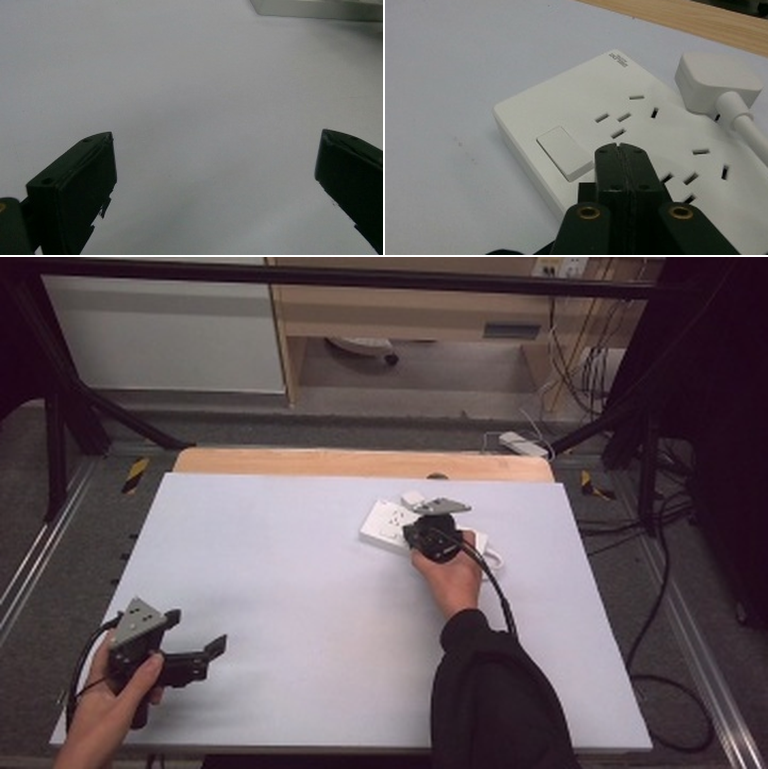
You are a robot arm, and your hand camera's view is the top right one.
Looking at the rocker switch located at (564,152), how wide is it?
Around 1.4 cm
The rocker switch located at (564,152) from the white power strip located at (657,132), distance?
Around 4.5 cm
